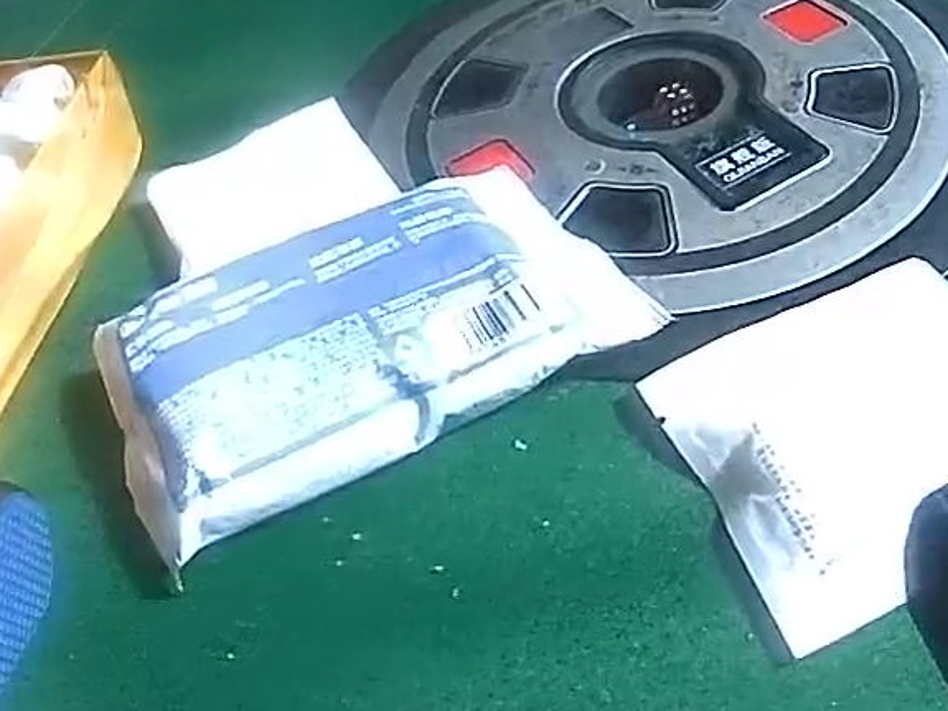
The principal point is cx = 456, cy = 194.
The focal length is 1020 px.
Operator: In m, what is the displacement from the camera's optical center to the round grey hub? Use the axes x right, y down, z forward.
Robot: 0.067, -0.027, 0.301
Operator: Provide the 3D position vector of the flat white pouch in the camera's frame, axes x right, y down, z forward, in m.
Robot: 0.083, 0.051, 0.192
